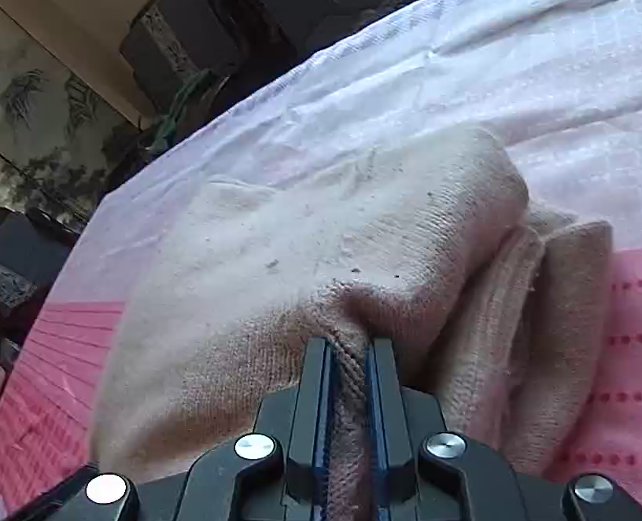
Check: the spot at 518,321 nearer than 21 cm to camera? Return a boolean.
True
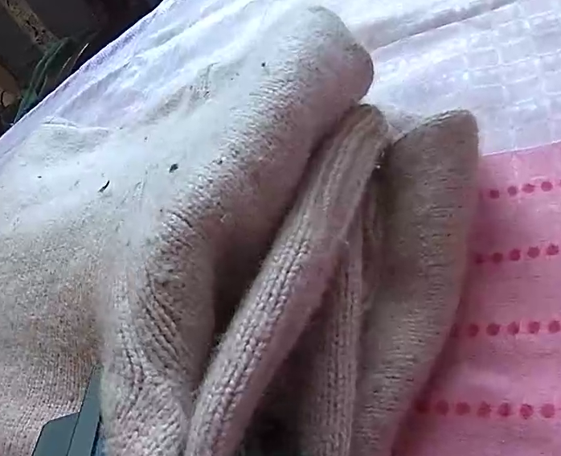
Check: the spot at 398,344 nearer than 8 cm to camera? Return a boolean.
False
